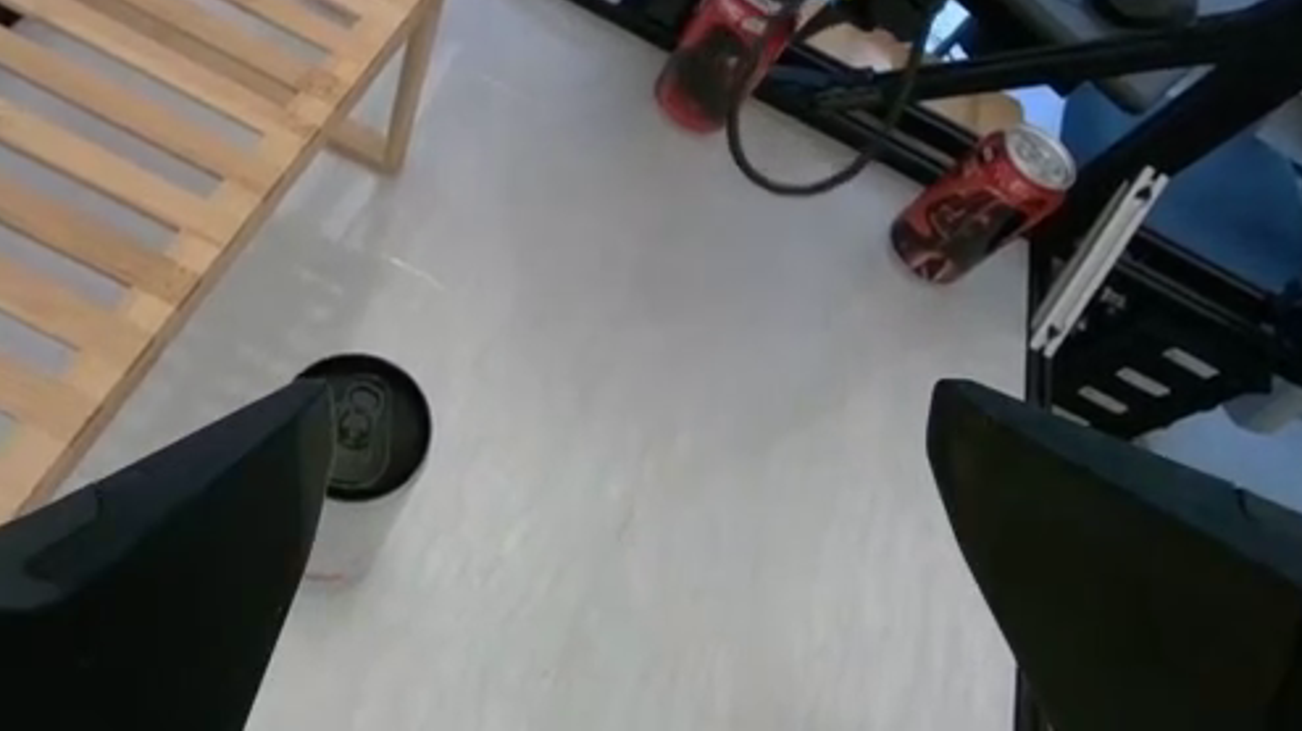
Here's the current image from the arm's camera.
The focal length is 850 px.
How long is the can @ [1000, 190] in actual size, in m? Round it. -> 0.13
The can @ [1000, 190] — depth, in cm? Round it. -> 55
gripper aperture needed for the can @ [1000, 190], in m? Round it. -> 0.06
